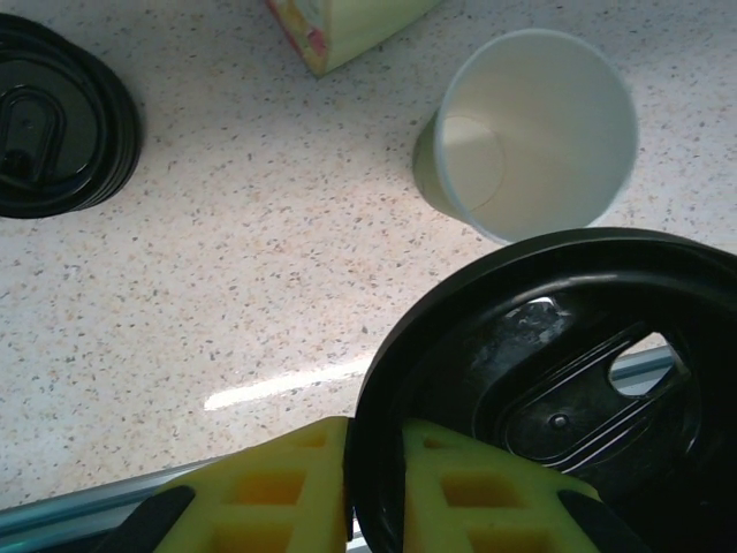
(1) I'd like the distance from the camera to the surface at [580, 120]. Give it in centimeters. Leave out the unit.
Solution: 21.0
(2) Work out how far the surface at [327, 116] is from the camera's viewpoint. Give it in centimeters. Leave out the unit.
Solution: 27.6
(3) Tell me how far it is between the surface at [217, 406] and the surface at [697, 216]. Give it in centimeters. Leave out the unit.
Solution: 35.9
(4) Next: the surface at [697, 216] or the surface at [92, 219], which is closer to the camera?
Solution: surface at [92, 219]
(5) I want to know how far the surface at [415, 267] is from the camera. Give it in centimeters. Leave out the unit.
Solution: 29.7
